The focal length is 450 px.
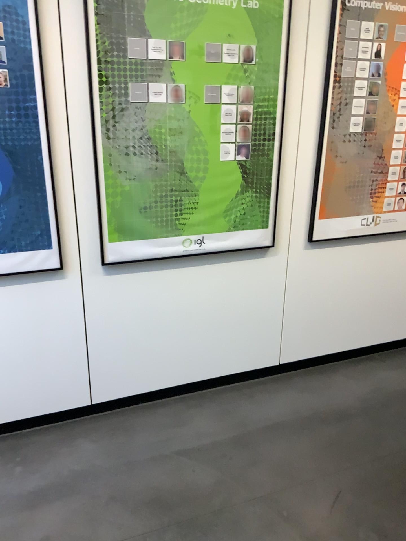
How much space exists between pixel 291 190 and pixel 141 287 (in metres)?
0.93

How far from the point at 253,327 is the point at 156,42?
154 centimetres

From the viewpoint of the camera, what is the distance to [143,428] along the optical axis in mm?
2279

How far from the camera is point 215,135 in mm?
2102

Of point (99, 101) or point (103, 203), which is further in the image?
point (103, 203)

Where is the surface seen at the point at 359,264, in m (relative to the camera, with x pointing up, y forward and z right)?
(0.00, 2.70, 0.94)

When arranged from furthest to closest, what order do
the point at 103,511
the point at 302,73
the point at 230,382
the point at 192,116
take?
1. the point at 230,382
2. the point at 302,73
3. the point at 192,116
4. the point at 103,511

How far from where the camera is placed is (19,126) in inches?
70.5

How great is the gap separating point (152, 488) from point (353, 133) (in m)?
1.98

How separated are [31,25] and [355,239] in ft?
6.39

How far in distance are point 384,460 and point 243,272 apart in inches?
44.3

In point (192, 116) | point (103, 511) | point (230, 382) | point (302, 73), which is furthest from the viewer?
point (230, 382)

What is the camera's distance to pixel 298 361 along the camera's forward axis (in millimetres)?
2781

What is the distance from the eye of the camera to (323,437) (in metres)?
2.25

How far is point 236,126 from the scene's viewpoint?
6.97 feet

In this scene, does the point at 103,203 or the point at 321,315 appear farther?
the point at 321,315

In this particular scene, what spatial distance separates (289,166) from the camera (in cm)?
231

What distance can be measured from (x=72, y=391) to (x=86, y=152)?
1188mm

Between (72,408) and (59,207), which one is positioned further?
(72,408)

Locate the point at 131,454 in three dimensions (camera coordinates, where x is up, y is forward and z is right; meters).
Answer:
(-0.89, 2.11, -0.33)

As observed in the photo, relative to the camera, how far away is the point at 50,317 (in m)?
2.12

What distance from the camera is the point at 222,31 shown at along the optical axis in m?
1.97

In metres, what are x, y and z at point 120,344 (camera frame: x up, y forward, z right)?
(-0.41, 2.30, -0.42)
